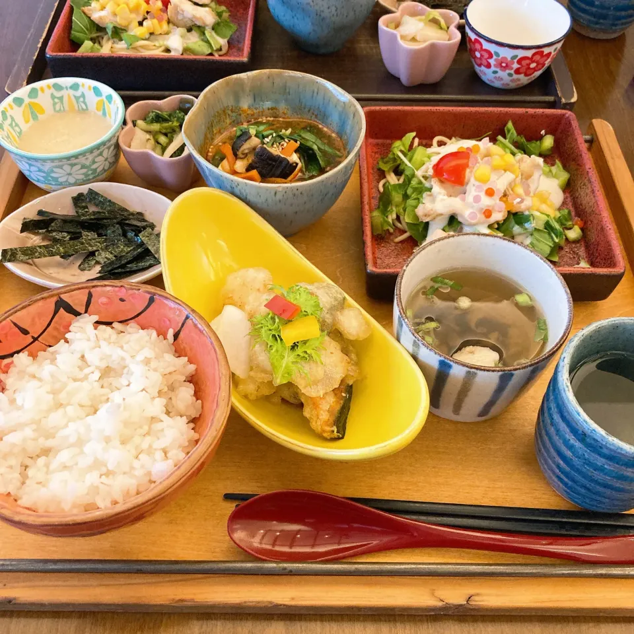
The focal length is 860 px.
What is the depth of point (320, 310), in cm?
45.4
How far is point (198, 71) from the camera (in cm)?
61.9
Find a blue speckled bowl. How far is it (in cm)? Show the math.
Position in the image: (277, 103)
Edges: (204, 91), (344, 185)
Apparent size = sqrt((344 - 204)^2 + (185 - 91)^2) = 169 px
Real size ≈ 10.3 cm
Depth = focal length * real size / apparent size = 860 * 10.3 / 169 = 52.4 cm
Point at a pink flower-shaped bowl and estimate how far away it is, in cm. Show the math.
Position in the image: (151, 160)
Edges: (143, 101), (172, 191)
Apparent size = sqrt((172 - 143)^2 + (191 - 101)^2) = 95 px
Real size ≈ 6.0 cm
Depth = focal length * real size / apparent size = 860 * 6.0 / 95 = 54.3 cm
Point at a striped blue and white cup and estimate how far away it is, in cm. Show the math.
Position in the image: (461, 376)
Edges: (462, 421), (496, 236)
Apparent size = sqrt((496 - 462)^2 + (421 - 236)^2) = 188 px
Real size ≈ 9.7 cm
Depth = focal length * real size / apparent size = 860 * 9.7 / 188 = 44.4 cm
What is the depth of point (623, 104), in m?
0.666
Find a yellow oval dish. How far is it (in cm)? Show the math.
Position in the image: (249, 243)
Edges: (172, 203), (402, 447)
Apparent size = sqrt((402 - 172)^2 + (447 - 203)^2) = 335 px
Real size ≈ 18.4 cm
Depth = focal length * real size / apparent size = 860 * 18.4 / 335 = 47.2 cm
